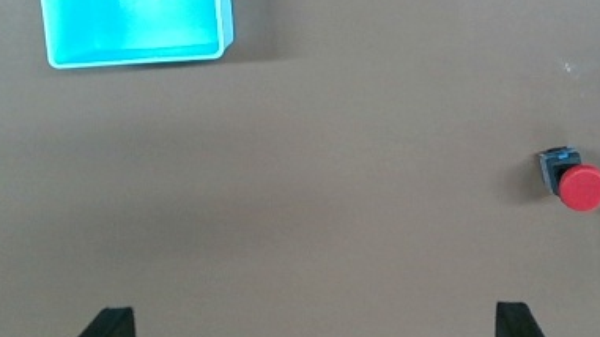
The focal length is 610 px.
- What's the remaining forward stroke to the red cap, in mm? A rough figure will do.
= 323
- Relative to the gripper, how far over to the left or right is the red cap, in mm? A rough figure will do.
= 190 right
